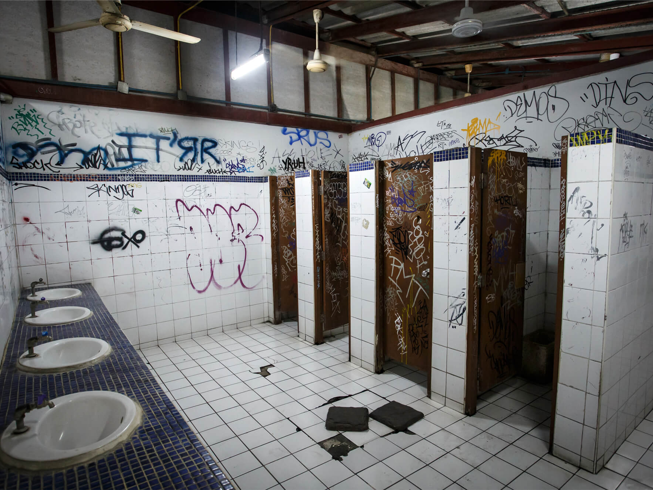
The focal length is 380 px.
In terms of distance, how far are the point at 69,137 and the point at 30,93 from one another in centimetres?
56

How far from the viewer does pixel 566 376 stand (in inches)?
111

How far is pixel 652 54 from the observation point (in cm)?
380

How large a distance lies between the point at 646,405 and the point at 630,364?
0.78 meters

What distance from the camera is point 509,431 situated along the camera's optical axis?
322cm

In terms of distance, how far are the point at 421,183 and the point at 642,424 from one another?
2746mm

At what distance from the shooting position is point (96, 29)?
14.7 feet

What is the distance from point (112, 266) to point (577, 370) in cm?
492

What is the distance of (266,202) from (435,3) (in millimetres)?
3546

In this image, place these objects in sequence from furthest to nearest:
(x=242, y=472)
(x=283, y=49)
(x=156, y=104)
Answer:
(x=283, y=49), (x=156, y=104), (x=242, y=472)

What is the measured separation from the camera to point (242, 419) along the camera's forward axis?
3.40 meters

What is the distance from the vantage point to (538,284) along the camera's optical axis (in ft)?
14.6

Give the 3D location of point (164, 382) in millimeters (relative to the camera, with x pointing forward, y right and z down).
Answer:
(4121, -1787, 1509)

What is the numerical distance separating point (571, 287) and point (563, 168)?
2.74 feet

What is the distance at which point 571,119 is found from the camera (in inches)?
172

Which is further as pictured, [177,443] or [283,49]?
[283,49]

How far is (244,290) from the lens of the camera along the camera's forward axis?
5914mm

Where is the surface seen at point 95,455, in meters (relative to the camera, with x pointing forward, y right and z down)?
(1.44, -0.90, 0.82)

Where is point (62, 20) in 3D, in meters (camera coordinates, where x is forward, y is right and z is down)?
(4.27, -3.05, -2.59)

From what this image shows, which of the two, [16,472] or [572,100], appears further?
[572,100]

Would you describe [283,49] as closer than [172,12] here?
No

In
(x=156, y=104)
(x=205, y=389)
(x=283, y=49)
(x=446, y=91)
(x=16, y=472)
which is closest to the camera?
(x=16, y=472)

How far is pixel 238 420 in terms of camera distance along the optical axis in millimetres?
3381
